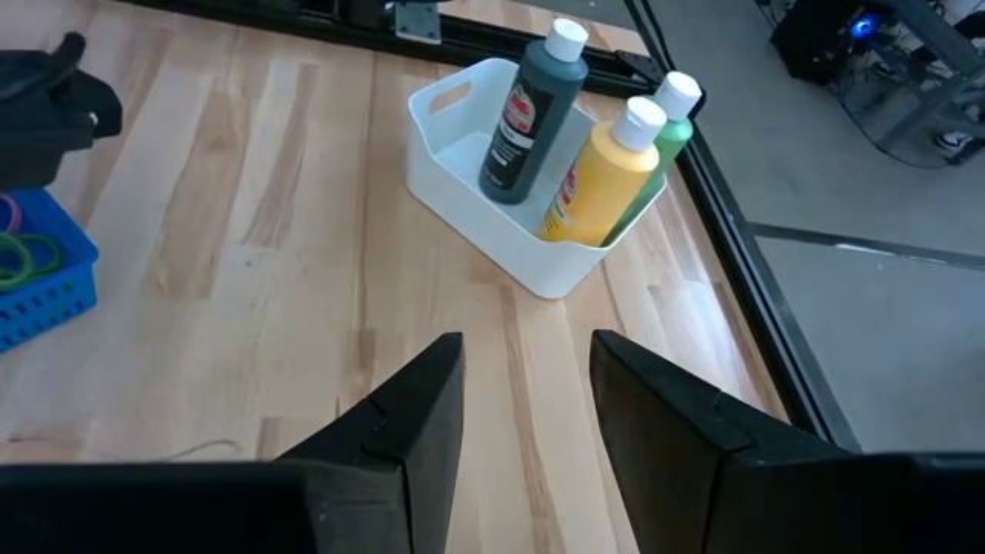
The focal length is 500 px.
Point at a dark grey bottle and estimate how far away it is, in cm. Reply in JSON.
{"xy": [551, 74], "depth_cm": 35.7}
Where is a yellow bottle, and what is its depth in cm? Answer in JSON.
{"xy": [613, 166], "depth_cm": 30.8}
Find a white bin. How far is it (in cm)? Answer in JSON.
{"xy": [548, 266], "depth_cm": 38.1}
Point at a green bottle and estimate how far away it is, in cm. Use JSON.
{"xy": [679, 93], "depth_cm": 34.2}
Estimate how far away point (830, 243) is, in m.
2.182
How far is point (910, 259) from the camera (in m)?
2.294
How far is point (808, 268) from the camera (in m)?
2.037
